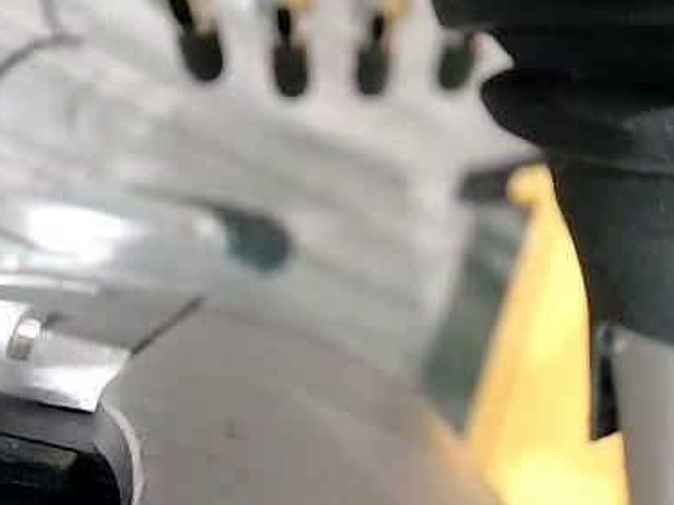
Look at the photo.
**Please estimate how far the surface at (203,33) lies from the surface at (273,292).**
0.386 m.

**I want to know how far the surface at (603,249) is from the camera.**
0.080 m.

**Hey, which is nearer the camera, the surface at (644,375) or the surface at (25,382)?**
The surface at (644,375).

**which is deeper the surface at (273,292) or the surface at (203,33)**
The surface at (273,292).

